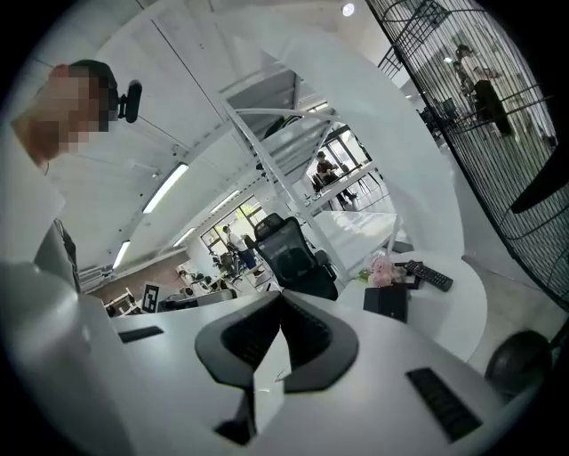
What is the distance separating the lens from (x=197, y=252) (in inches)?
165.92

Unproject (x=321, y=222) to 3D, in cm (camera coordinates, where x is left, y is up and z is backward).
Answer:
(-54.3, 5.4, -196.8)

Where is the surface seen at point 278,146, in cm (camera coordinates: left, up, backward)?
(4.2, 51.9, -80.5)

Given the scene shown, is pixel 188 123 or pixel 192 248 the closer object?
pixel 188 123

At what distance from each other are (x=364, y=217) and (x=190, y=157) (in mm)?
2743

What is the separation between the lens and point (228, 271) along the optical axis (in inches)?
151.81

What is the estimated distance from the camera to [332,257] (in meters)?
0.66

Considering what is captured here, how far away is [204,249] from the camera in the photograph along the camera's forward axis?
425.5 cm

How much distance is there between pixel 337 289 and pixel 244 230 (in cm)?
379.1

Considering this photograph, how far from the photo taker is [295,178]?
6.934 ft

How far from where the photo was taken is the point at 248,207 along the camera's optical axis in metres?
4.26

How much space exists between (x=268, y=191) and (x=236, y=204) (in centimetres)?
114.0

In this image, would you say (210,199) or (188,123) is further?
(210,199)

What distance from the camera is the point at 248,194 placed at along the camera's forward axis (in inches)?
166.09

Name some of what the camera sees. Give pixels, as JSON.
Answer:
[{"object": "handset", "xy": [431, 277]}]

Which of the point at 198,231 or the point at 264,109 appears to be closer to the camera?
the point at 264,109

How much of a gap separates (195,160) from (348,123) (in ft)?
7.96

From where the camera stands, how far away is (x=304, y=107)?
3114 millimetres
